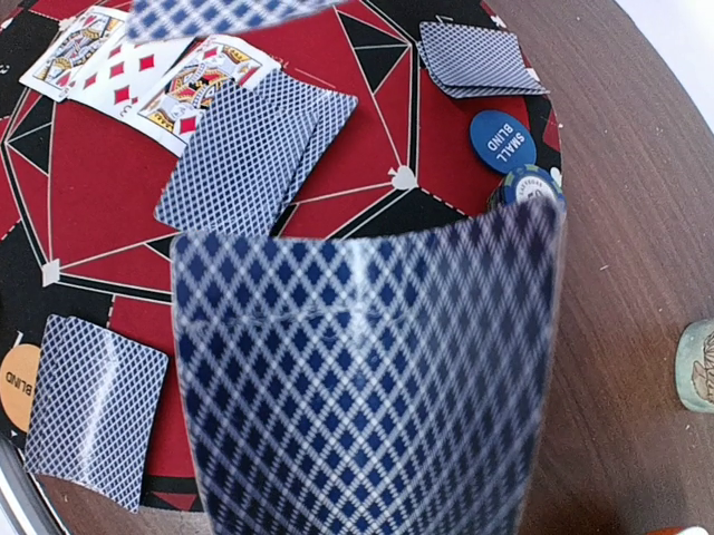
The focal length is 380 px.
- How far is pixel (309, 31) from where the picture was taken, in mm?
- 218 millimetres
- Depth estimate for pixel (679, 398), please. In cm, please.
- 21.1 centimetres
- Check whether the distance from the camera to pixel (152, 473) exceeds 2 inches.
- yes
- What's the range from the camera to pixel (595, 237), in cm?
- 22.4 centimetres
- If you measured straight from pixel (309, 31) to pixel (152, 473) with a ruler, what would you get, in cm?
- 27.5 centimetres
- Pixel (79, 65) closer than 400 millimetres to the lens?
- yes
